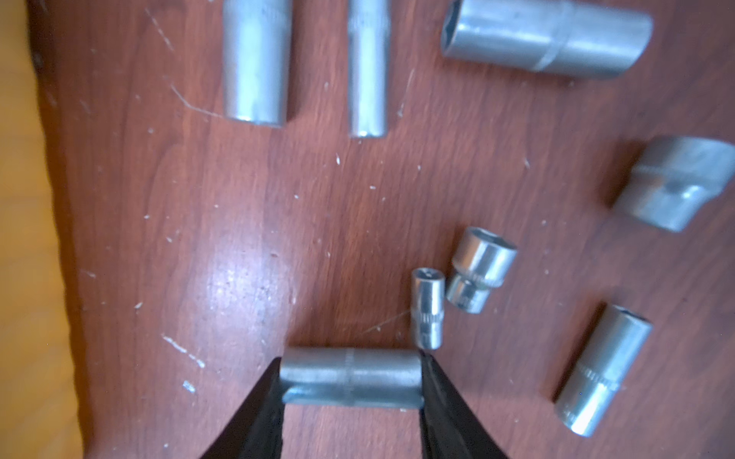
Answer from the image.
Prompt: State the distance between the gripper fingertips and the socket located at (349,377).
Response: Approximately 0.6 inches.

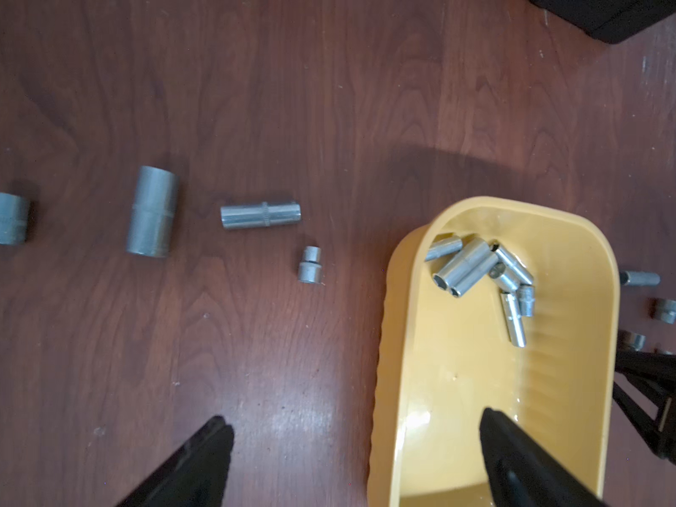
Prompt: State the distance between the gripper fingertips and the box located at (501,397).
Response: Approximately 8.2 inches.

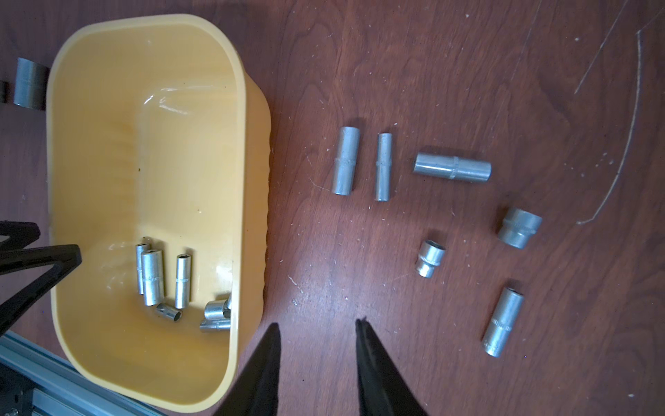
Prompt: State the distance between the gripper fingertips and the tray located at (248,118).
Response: Approximately 4.6 inches.

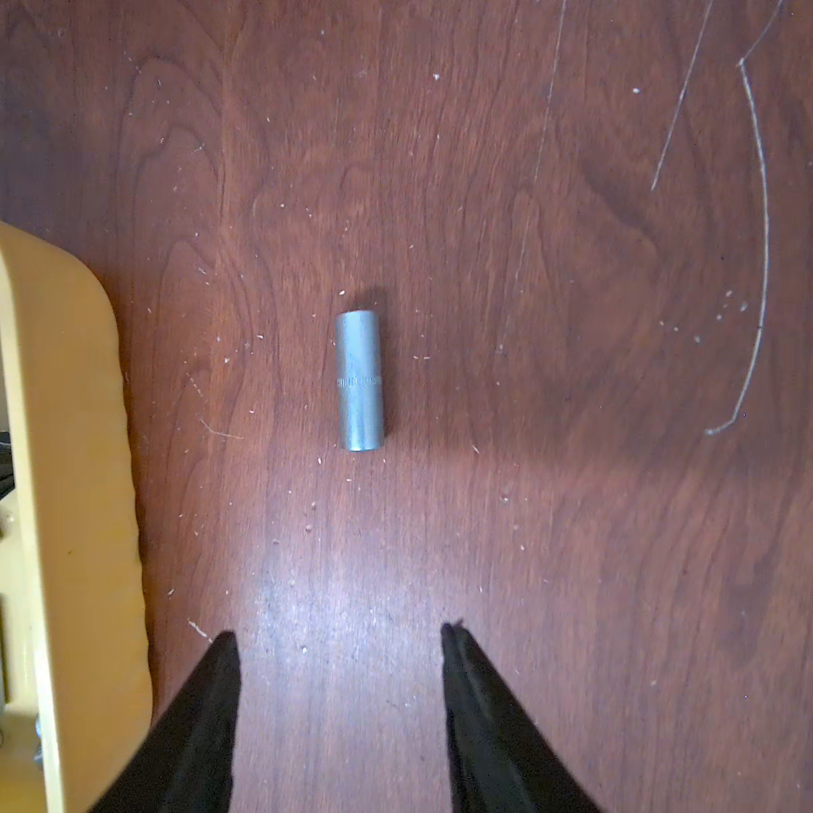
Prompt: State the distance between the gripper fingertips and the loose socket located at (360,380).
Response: Approximately 3.5 inches.

